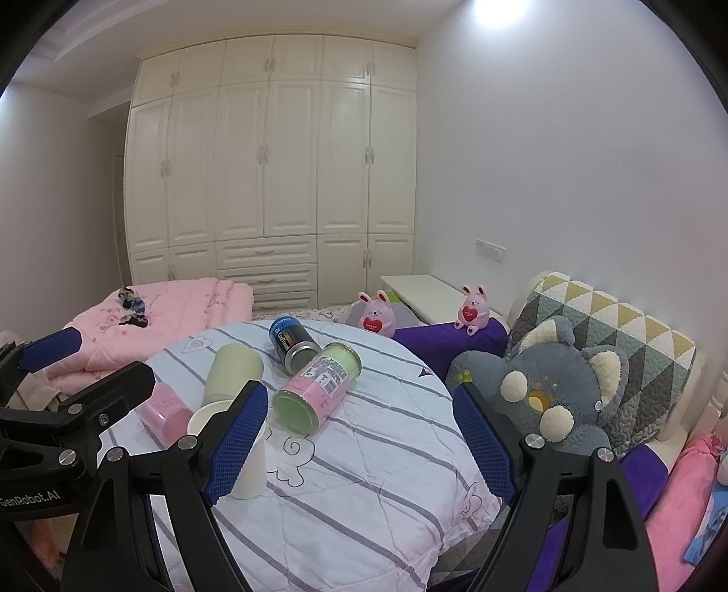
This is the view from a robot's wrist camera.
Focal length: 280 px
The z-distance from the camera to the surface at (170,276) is 1.837 metres.
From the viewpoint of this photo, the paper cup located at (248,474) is 0.208 metres away.
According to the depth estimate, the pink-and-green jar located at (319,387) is 0.321 metres from the camera.
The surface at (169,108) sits 1.344 metres from the camera.
